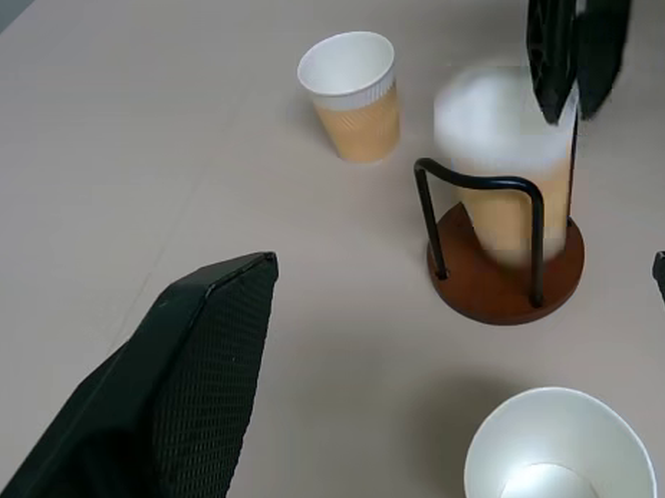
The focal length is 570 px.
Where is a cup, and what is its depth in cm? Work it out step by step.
Pixel: (345, 72)
Opposite edges: (343, 34), (353, 161)
Size in pixels = √((353 - 343)² + (161 - 34)²) = 127 px
Physical size ≈ 9.7 cm
Depth = focal length · physical size / size in pixels = 570 · 9.7 / 127 = 43.5 cm
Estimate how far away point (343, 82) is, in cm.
43.3
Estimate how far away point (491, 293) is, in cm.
36.2
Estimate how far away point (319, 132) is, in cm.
49.2
